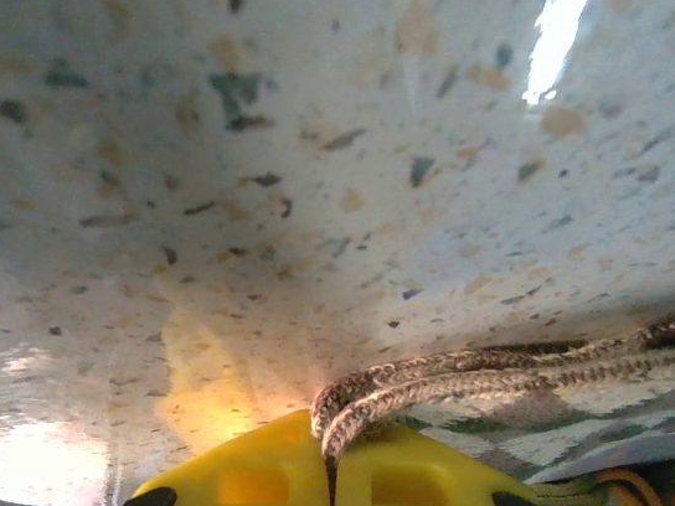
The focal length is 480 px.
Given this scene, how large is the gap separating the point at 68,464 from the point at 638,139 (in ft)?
0.390

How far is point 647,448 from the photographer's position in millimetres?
226

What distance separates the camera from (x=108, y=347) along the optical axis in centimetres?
6.2

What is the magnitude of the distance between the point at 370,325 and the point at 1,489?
0.105 metres

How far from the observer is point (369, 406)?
77mm

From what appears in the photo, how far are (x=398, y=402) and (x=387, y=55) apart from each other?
57 mm

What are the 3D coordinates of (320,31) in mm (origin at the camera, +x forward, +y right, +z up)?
(31, -1, 14)

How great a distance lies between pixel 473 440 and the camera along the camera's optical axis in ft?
0.342

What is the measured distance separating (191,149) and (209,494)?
48mm

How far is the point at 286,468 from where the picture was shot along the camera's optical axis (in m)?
0.068

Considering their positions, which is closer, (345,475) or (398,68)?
(398,68)

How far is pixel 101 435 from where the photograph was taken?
0.090m

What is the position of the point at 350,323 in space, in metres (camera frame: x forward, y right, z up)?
(0.067, 0.002, -0.010)

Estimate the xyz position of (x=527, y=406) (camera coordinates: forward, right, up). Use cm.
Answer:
(8.5, 3.4, -2.7)

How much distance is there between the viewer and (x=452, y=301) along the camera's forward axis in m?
0.067

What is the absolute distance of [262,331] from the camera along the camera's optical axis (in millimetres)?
65

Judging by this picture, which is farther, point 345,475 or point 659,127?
point 345,475

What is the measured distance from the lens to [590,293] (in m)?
0.072

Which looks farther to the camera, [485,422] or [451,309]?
[485,422]

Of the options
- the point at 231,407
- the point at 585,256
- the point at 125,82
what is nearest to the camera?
the point at 125,82

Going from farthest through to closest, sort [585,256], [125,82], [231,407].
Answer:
[231,407] > [585,256] > [125,82]

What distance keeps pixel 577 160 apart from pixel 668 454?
29.4 centimetres
